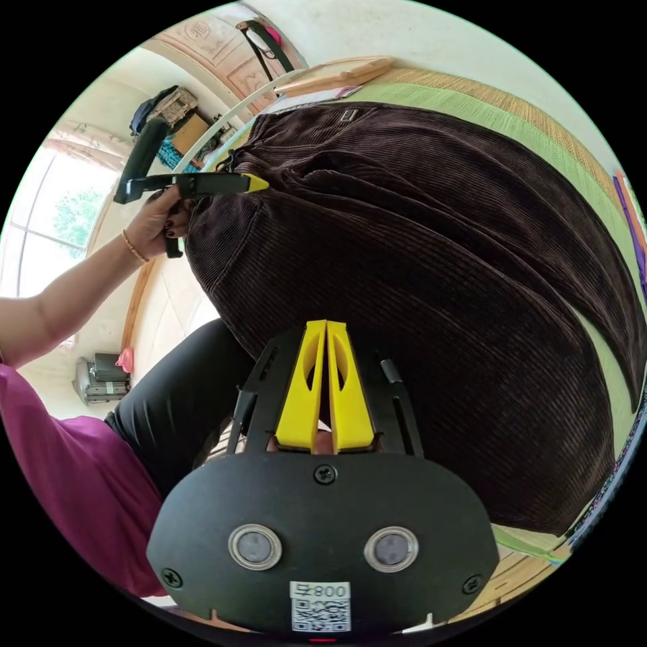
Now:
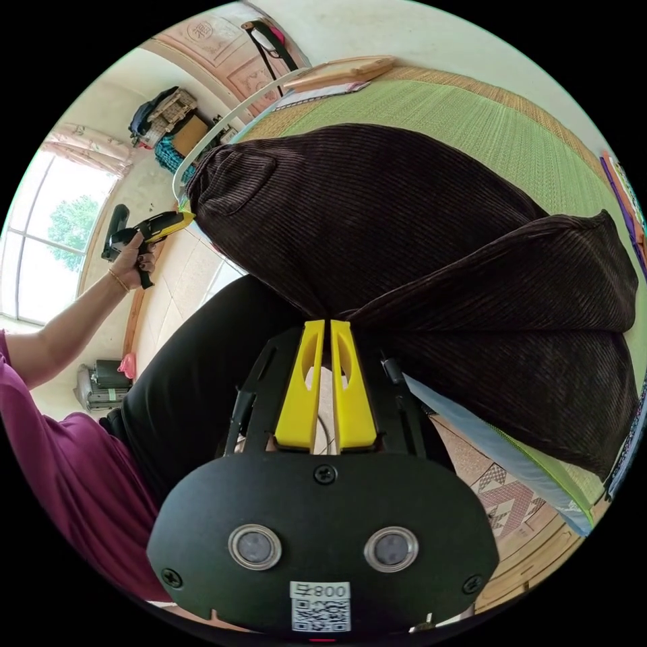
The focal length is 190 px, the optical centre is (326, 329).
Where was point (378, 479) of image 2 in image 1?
on the gripper
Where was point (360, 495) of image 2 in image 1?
on the gripper
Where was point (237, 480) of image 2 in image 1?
on the gripper
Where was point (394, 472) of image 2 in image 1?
on the gripper
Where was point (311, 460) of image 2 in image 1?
on the gripper
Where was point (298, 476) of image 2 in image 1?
on the gripper
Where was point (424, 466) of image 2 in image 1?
on the gripper
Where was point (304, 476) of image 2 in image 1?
on the gripper
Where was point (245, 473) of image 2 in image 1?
on the gripper
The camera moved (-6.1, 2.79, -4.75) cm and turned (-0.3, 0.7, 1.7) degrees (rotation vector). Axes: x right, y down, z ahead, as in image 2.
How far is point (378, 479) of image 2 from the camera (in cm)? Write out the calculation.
In image 1: it moves with the camera, so can't triangulate
Depth: about 4.3 cm
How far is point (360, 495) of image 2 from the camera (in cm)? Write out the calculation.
In image 1: it moves with the camera, so can't triangulate
Depth: about 4.0 cm
